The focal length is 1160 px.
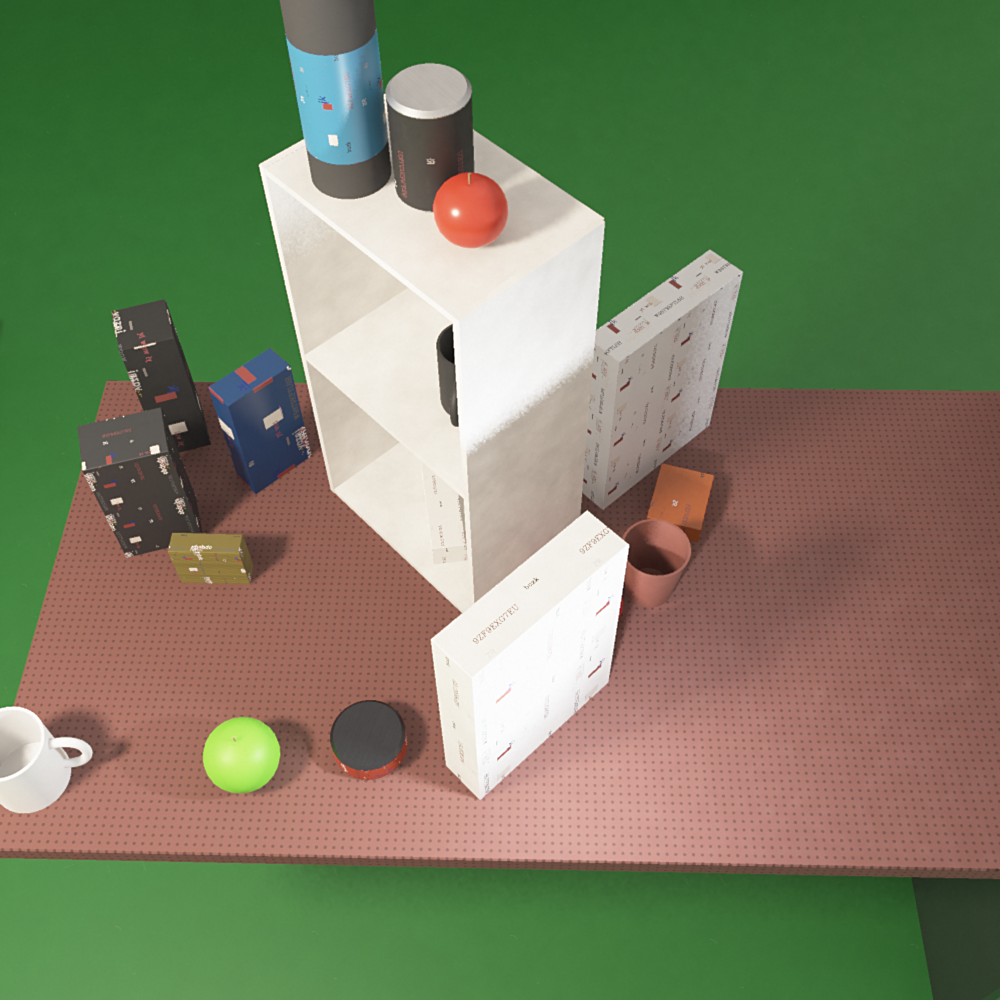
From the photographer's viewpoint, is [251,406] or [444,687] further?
[251,406]

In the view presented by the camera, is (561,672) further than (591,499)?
No

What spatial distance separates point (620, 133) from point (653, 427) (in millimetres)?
1921

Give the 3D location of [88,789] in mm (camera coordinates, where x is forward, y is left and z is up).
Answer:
(1305, 461, -325)

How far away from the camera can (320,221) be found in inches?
47.28

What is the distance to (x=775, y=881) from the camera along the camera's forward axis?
1996 millimetres

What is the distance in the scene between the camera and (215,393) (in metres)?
1.397

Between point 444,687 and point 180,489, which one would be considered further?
point 180,489

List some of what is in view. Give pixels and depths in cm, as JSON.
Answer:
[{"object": "box", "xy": [681, 499], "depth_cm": 148.8}]

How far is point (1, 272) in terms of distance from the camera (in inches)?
112.90

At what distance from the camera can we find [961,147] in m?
3.107

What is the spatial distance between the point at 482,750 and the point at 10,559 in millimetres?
1553

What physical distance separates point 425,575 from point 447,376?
331 mm

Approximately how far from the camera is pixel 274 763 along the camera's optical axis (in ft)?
4.180

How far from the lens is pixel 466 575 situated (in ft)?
4.765

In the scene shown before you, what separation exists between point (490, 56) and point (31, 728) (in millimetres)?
2615

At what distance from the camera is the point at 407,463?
1.554m

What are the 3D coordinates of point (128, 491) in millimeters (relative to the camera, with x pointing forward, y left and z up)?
(1379, 440, 10)
